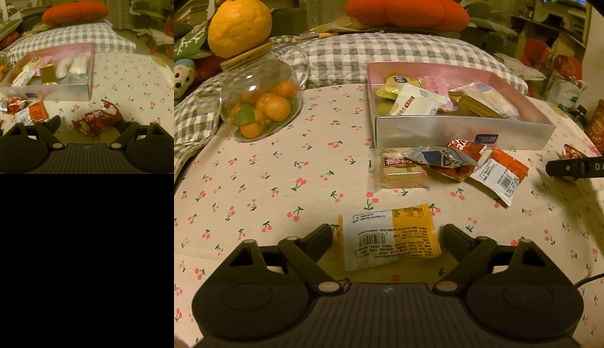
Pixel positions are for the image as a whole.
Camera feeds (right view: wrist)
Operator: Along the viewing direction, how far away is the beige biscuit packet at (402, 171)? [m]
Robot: 0.174
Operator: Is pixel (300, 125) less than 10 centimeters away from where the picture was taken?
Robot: nope
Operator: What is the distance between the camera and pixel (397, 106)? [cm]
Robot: 23.2
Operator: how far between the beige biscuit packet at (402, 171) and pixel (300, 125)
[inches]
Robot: 6.8
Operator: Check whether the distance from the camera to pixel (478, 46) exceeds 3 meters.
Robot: nope
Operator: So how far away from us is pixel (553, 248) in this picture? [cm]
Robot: 13.4
